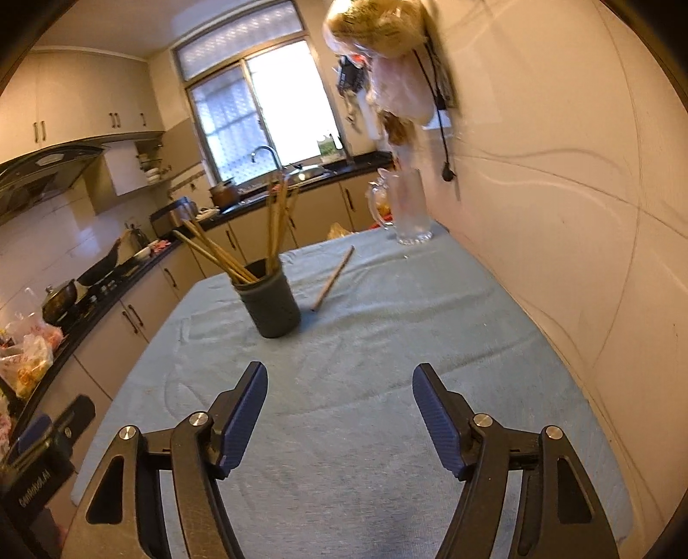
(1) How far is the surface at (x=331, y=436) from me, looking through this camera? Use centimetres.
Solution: roughly 23.0 centimetres
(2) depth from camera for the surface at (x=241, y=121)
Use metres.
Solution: roughly 1.748 metres
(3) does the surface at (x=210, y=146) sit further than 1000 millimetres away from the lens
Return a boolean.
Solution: true
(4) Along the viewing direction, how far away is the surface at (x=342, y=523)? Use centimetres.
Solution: roughly 15.3 centimetres
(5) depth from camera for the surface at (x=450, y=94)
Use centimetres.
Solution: roughly 44.0 centimetres
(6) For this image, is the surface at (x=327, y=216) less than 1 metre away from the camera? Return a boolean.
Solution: false
